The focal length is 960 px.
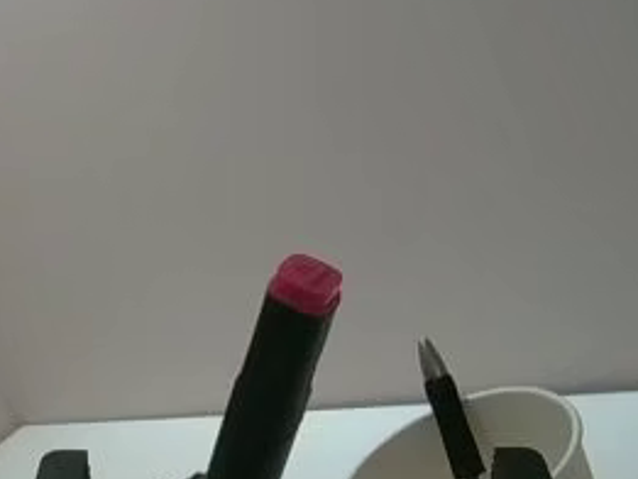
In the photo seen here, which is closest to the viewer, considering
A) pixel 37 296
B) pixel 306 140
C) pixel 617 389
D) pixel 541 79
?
pixel 541 79

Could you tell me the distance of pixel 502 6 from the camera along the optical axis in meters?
0.487

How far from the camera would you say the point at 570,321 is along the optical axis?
1.837 feet

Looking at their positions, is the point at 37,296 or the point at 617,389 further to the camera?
the point at 37,296

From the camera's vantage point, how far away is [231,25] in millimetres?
596

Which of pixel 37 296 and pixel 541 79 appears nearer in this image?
pixel 541 79

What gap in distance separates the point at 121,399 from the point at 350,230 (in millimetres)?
400

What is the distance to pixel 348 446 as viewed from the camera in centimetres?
65.1

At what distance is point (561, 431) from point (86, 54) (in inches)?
18.72

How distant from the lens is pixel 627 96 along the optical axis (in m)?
0.474

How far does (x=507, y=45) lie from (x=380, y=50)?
0.249 feet

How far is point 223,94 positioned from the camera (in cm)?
62.9

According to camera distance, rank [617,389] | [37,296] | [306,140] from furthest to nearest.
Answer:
[37,296] > [306,140] > [617,389]

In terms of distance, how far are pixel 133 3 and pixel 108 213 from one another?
199mm

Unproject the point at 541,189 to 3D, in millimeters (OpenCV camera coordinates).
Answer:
(117, -26, 526)

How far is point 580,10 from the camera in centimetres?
46.6

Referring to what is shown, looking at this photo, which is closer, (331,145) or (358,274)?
(331,145)

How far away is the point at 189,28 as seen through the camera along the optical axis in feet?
2.027

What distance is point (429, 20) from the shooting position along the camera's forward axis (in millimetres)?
515

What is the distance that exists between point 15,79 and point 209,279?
0.225 m

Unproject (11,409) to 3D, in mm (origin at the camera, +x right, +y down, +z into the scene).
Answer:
(-356, 197, 1076)

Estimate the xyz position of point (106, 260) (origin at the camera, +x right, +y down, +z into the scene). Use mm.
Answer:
(-183, 18, 810)

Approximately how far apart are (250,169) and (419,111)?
14.7cm
